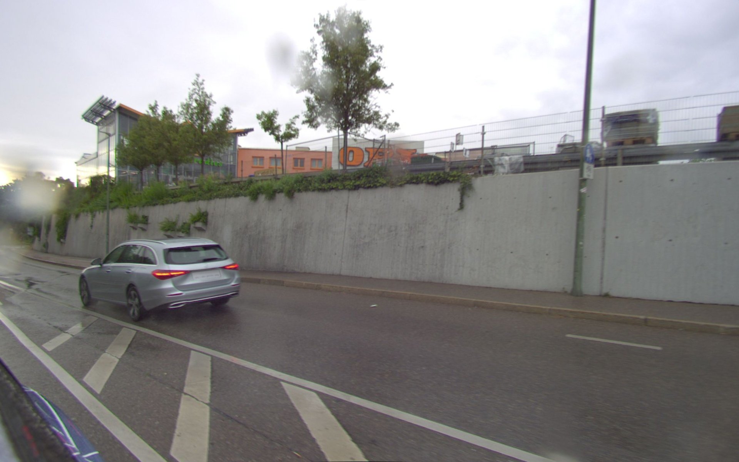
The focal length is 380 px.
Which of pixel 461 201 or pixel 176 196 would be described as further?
pixel 176 196

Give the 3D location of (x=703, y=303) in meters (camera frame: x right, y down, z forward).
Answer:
(5.73, 1.22, 6.48)

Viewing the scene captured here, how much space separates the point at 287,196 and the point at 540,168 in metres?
8.31

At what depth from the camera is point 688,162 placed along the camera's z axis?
684 centimetres

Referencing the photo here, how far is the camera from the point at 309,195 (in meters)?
12.8

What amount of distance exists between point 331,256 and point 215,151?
41.0 feet

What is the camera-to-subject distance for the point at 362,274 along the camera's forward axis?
36.0 feet

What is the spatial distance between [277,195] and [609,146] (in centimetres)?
1014

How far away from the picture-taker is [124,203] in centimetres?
2469

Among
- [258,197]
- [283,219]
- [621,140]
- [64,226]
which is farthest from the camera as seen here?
[64,226]

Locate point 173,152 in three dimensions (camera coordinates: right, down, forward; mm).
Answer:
(-11853, -4695, 23962)

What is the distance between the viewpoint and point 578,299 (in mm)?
7596

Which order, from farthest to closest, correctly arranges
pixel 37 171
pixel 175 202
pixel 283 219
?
pixel 37 171 → pixel 175 202 → pixel 283 219

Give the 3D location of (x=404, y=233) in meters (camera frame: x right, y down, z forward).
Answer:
(1.10, 0.09, 10.38)

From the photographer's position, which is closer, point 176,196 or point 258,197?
point 258,197

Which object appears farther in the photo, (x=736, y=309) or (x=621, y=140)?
(x=621, y=140)

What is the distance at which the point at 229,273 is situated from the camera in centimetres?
605

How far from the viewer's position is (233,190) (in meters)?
15.7

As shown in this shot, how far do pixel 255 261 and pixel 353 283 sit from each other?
11.0 ft

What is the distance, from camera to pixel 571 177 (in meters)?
7.95

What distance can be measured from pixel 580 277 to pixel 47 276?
62.8ft

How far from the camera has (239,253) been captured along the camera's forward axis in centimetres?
637

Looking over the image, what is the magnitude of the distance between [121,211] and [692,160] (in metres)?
28.0
